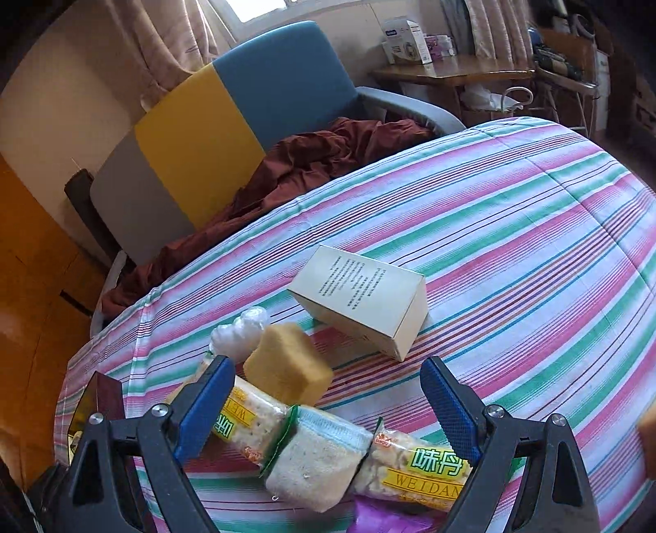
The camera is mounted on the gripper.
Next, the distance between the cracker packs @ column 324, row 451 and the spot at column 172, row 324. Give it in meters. Around 0.299 m.
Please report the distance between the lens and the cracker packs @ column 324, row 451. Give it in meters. Around 0.128 m.
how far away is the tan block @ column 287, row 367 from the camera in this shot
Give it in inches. The camera is 6.8 in from the tan block @ column 287, row 367.
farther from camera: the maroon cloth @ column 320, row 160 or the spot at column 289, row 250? Looks like the maroon cloth @ column 320, row 160.
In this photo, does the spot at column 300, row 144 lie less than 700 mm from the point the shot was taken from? Yes
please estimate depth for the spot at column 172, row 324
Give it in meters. 0.320 m from the camera.
